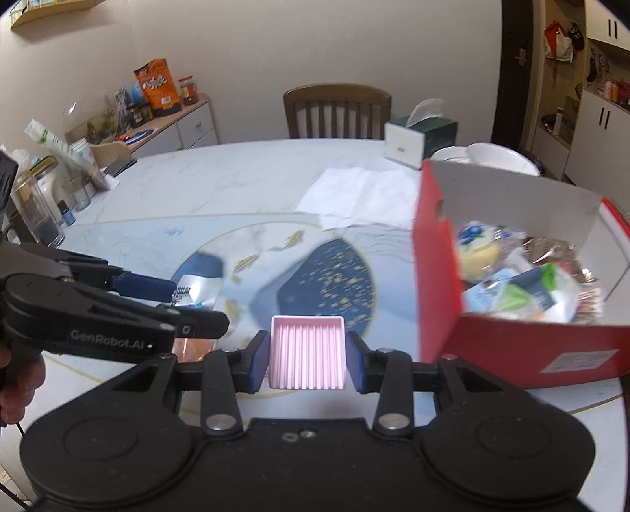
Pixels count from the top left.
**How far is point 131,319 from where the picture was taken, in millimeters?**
about 114 millimeters

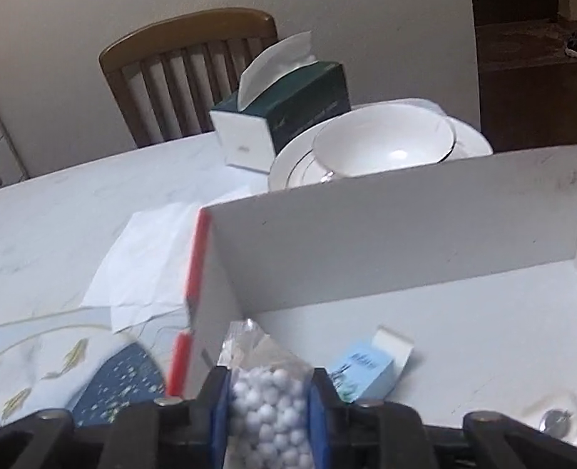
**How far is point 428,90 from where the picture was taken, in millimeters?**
about 1349 millimeters

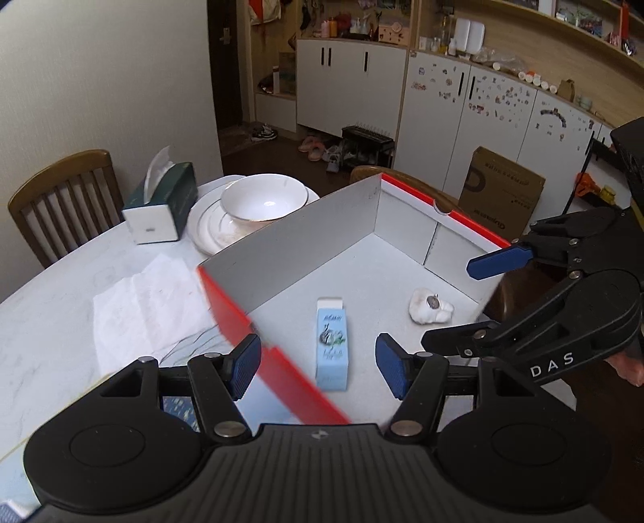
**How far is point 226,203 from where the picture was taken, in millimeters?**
about 377 millimeters

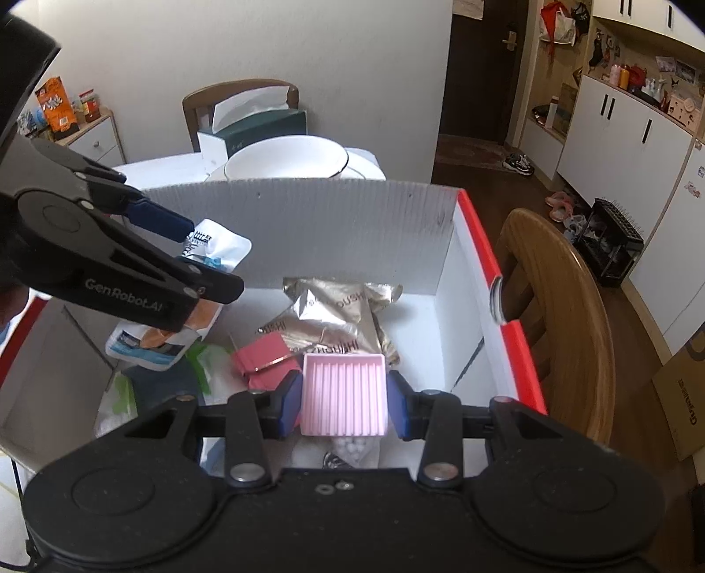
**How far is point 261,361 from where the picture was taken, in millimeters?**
about 171 millimeters

